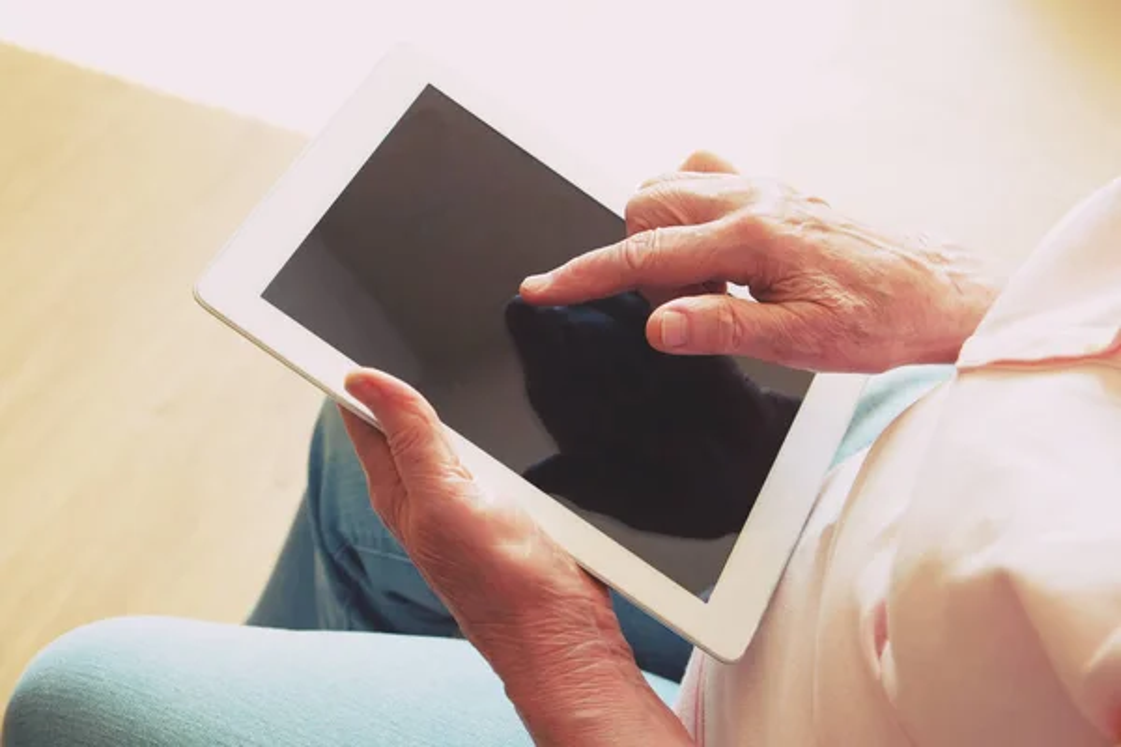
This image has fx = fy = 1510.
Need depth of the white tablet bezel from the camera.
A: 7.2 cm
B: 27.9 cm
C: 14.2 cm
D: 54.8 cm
D
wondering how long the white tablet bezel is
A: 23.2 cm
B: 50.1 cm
A
